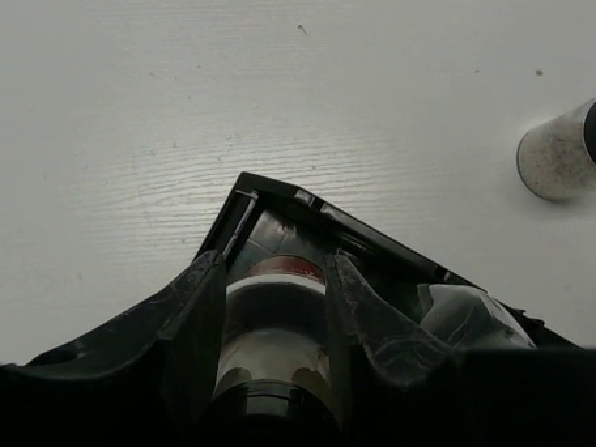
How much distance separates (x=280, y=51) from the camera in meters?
0.41

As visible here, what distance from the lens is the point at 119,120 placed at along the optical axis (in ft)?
1.28

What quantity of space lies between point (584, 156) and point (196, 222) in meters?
0.28

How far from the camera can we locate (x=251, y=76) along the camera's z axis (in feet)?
1.33

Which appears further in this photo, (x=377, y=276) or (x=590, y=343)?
(x=590, y=343)

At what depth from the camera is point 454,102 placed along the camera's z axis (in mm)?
422

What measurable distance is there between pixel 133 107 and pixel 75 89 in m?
0.05

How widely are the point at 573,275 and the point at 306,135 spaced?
24.6 cm

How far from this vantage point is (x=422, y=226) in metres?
0.41

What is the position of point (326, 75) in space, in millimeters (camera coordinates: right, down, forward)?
(23, -120, 412)

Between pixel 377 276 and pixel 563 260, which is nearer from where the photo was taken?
pixel 377 276

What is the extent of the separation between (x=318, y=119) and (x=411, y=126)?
0.08 metres

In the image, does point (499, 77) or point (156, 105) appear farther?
point (499, 77)

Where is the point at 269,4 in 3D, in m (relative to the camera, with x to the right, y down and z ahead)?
(-0.023, -0.179, 0.412)

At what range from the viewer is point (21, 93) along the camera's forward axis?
1.261ft

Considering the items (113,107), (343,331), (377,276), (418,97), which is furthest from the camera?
(418,97)

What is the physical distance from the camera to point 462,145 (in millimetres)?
419

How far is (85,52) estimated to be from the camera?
1.287ft

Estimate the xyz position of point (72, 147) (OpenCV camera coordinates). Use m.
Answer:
(-0.171, -0.058, 0.385)

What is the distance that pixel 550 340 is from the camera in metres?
0.33

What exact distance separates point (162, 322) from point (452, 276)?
0.881ft

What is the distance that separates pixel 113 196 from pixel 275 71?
160mm

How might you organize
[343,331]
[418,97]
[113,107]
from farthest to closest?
1. [418,97]
2. [113,107]
3. [343,331]
